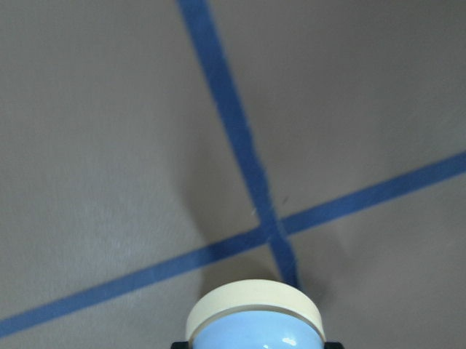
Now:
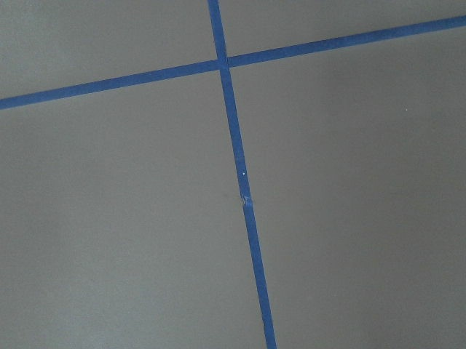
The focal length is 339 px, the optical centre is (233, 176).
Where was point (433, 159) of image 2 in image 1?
out of view
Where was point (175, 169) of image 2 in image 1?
out of view
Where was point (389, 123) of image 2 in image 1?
out of view
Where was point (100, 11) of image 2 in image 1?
out of view
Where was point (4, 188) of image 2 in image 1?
out of view
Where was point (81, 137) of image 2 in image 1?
out of view
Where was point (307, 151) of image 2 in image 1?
out of view
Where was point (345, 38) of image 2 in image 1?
out of view
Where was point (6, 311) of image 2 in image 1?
out of view
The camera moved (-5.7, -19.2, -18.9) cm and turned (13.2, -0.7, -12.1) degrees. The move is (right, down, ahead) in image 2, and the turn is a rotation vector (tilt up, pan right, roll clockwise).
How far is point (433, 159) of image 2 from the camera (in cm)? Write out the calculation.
Match in image 1: out of view, so can't triangulate
Estimated depth ≈ 33.4 cm
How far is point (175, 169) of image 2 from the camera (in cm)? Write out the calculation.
Match in image 1: out of view, so can't triangulate
Estimated depth ≈ 34.1 cm
